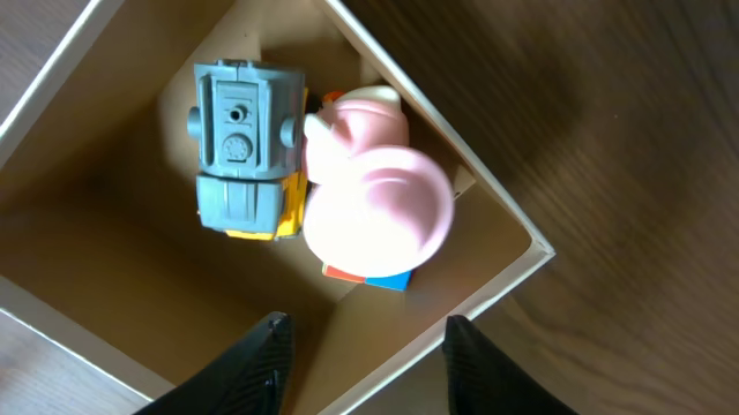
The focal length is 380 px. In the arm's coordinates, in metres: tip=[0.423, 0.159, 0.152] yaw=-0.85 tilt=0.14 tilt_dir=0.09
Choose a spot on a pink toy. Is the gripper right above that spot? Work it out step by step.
Pink toy: at (381, 205)
Spot straight below the gripper: (353, 234)
Offset right in the image ≈ 0.012 m
Offset up in the image ≈ 0.014 m
Image right, in the arm's axes = (cos(yaw), sin(yaw)) = (cos(-0.85), sin(-0.85)) = (0.660, -0.751)
Image up, in the arm's axes = (-sin(yaw), cos(yaw)) = (0.751, 0.660)
Move = offset right × image right + offset up × image up = 0.012 × (0.660, -0.751) + 0.014 × (0.751, 0.660) = (0.018, 0.000) m
Goal = tip + move = (0.423, 0.159) + (0.018, 0.000) = (0.441, 0.159) m
Length of the move = √(0.018² + 0.000²) = 0.018 m
Lined up (within 0.02 m)? 0.018 < 0.02, so yes
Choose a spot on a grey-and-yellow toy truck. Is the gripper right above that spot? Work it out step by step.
Grey-and-yellow toy truck: at (245, 120)
Spot straight below the gripper: (353, 234)
Offset right in the image ≈ -0.046 m
Offset up in the image ≈ 0.047 m
Image right, in the arm's axes = (cos(yaw), sin(yaw)) = (cos(-0.85), sin(-0.85)) = (0.660, -0.751)
Image up, in the arm's axes = (-sin(yaw), cos(yaw)) = (0.751, 0.660)
Move = offset right × image right + offset up × image up = -0.046 × (0.660, -0.751) + 0.047 × (0.751, 0.660) = (0.005, 0.066) m
Goal = tip + move = (0.423, 0.159) + (0.005, 0.066) = (0.428, 0.225) m
Length of the move = √(0.005² + 0.066²) = 0.066 m
Lined up (within 0.02 m)? 0.066 ≥ 0.02, so no
